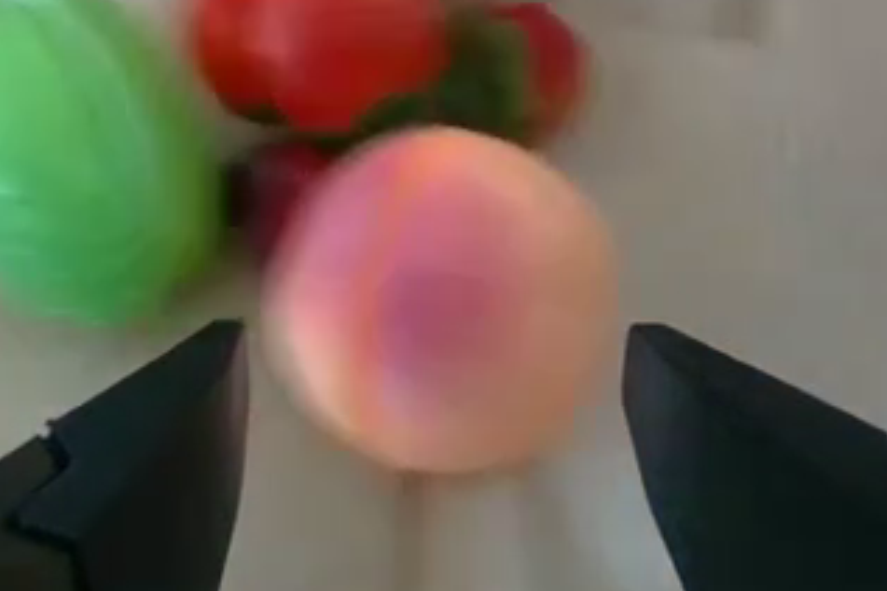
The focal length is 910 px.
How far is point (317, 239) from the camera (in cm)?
13.7
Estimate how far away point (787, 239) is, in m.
0.170
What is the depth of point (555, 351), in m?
0.133
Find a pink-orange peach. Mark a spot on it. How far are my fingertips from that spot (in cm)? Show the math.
Where the fingertips would meet: pixel (441, 361), depth ~ 11.0 cm
Pink-orange peach: pixel (440, 331), depth ~ 12.8 cm
Ahead = object depth - fingertip depth = 12.8 - 11.0 = 1.8 cm
Right of the fingertips ~ 0.2 cm
Down from the fingertips ~ -0.1 cm
Straight-line distance = sqrt(ahead**2 + right**2 + down**2) = sqrt(1.8**2 + 0.2**2 + (-0.1)**2) = 1.8 cm
